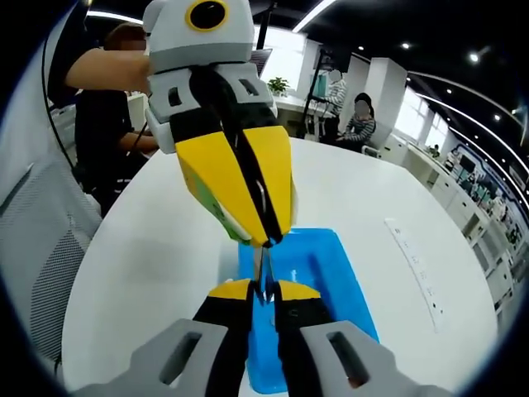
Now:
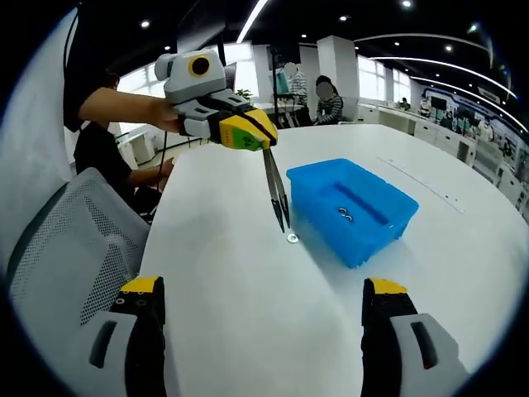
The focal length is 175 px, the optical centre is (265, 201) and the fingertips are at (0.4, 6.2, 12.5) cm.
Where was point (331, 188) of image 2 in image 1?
[303, 260]
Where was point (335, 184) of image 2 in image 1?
[309, 255]
